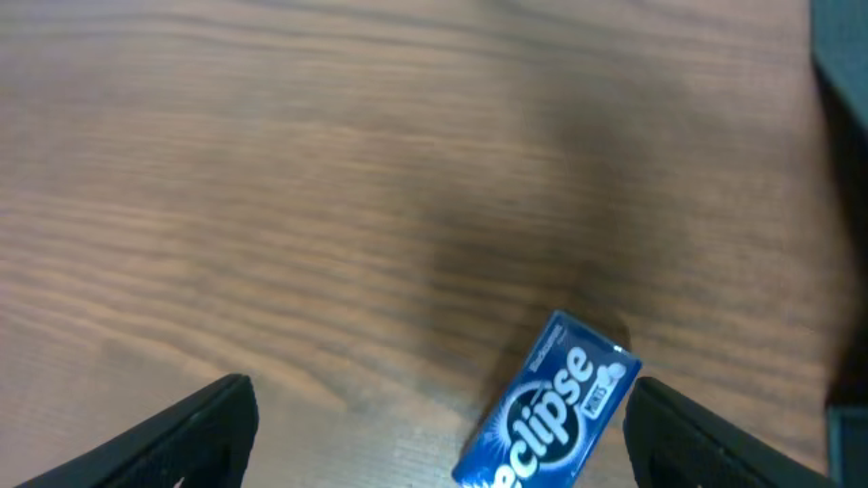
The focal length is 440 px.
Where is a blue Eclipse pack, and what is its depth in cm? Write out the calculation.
Location: (532, 448)
Edge pixels: (505, 393), (593, 449)
Apparent size = √((593 - 505)² + (449 - 393)²) = 104 px
Physical size ≈ 3.6 cm
Depth = focal length × physical size / apparent size = 440 × 3.6 / 104 = 15.2 cm
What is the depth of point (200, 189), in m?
0.245
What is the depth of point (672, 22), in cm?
22.8
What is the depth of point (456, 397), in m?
0.192
